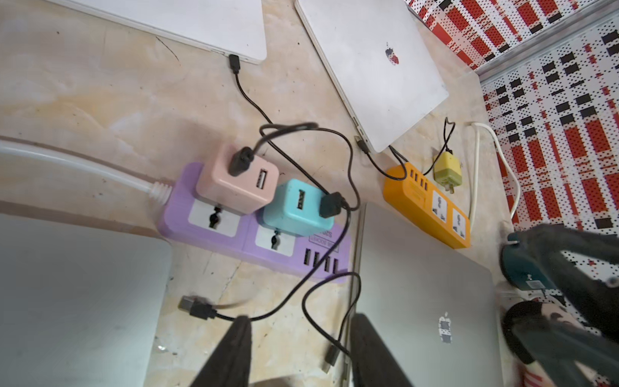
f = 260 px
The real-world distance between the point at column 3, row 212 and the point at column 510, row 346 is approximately 616 millimetres.
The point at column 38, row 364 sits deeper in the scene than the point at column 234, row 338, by 46 millimetres.
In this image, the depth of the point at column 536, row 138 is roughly 644 millimetres.
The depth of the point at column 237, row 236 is 182 millimetres.
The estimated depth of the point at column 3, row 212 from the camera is 136 millimetres.
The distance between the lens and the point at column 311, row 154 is 281 millimetres.
